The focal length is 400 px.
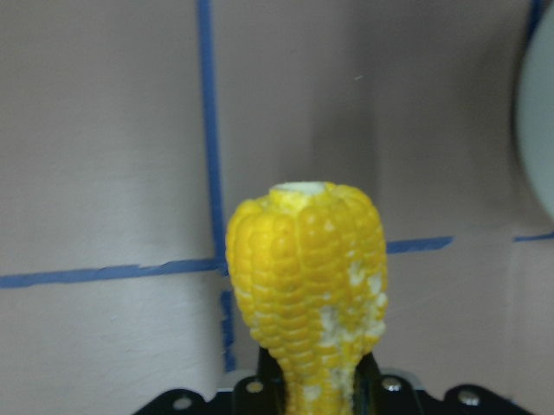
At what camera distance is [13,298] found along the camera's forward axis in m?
0.305

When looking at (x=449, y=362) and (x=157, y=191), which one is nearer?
(x=157, y=191)

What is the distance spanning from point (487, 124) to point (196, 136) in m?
0.223

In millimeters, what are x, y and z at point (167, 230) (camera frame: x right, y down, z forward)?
(-85, 16, 306)

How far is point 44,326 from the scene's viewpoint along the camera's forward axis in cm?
31.1

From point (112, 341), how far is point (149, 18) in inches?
9.60

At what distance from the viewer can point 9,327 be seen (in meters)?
0.309

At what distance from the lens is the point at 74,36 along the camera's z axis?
0.277 m

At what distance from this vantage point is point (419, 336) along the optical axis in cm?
33.8

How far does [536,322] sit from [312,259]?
329mm

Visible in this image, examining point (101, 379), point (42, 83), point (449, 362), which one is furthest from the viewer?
point (449, 362)

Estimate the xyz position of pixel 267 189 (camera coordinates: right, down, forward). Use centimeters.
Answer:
(-0.9, -1.5, 30.7)

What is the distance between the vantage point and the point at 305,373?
0.380 ft

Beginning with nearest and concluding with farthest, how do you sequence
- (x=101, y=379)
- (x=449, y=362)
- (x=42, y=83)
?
(x=42, y=83), (x=101, y=379), (x=449, y=362)

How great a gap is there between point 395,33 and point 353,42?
0.032m

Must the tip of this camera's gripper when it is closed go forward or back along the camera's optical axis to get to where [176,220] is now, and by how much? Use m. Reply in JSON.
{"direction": "forward", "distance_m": 0.145}

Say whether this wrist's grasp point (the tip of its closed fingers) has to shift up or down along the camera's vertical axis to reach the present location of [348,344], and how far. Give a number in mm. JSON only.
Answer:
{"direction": "up", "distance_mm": 18}

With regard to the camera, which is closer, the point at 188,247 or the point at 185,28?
the point at 185,28

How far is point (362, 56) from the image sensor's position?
0.295 metres

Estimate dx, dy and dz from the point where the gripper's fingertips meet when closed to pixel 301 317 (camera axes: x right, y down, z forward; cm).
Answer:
(-0.6, -2.7, -4.9)

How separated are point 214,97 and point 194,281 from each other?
0.463 ft

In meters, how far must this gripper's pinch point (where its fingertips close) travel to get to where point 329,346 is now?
0.050

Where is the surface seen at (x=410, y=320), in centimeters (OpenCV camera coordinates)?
(11.0, 9.3, 33.5)

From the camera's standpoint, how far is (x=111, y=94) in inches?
11.25

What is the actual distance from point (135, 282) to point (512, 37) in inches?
13.44

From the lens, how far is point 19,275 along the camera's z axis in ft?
0.993
